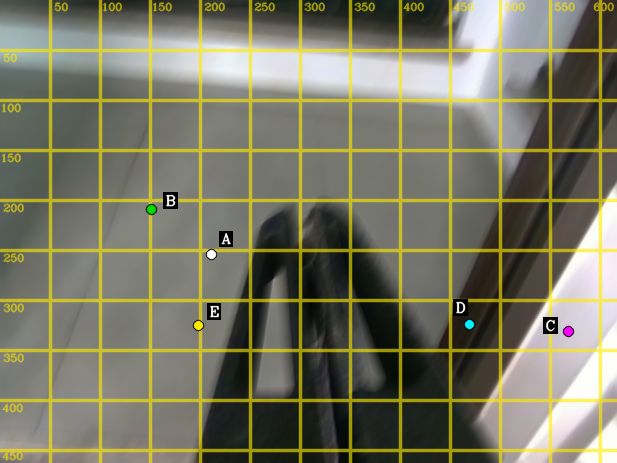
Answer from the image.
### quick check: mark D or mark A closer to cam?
Mark D.

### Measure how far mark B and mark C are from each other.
104.7 centimeters.

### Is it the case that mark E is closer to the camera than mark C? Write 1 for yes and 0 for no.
0

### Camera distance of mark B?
141.6 centimeters.

